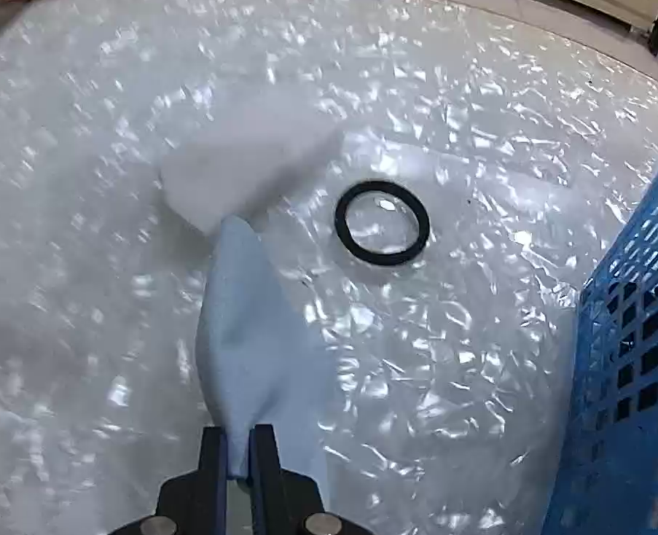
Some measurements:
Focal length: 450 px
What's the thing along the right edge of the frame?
A blue plastic basket with holes

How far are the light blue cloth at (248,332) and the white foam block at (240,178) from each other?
114 mm.

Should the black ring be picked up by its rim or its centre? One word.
Rim

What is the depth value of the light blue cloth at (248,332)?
135 mm.

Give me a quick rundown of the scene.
A black gripper is holding a light blue cloth over a surface covered in shiny, crinkled clear plastic. A white block-like object and a black ring lie ahead of it. Part of a blue perforated basket is visible on the right.

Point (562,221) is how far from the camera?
222 mm.

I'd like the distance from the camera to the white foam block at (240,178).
226 mm.

